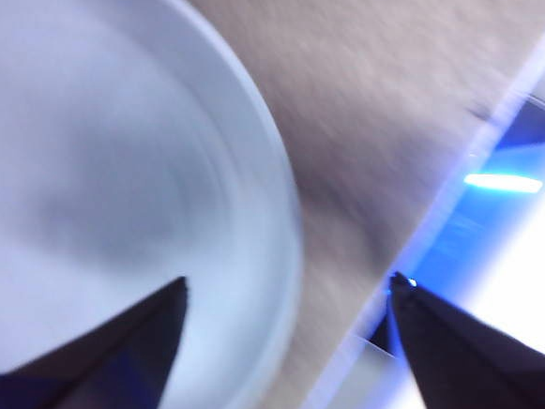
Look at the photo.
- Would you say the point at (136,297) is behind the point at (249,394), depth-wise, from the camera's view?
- yes
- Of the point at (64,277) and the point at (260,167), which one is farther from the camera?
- the point at (64,277)
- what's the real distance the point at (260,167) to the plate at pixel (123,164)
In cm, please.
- approximately 5.5 cm
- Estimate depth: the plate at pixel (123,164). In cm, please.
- approximately 16.4 cm
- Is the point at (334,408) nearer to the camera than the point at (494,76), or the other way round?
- the point at (334,408)
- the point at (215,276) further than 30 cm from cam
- no
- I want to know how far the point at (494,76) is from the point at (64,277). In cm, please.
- approximately 17.8 cm
